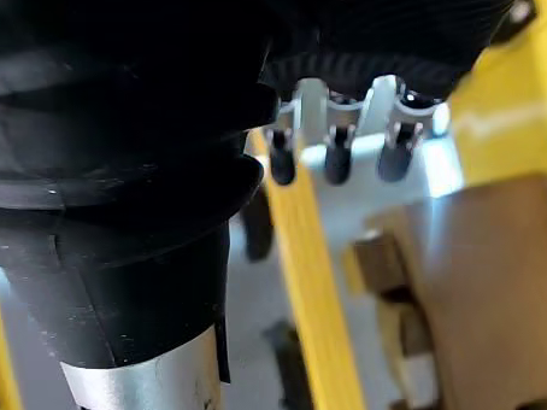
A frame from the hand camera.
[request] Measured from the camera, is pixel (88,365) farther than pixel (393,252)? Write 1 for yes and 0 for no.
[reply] 0
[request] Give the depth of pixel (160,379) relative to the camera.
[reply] 6.0cm
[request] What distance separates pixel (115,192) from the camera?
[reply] 5.2cm
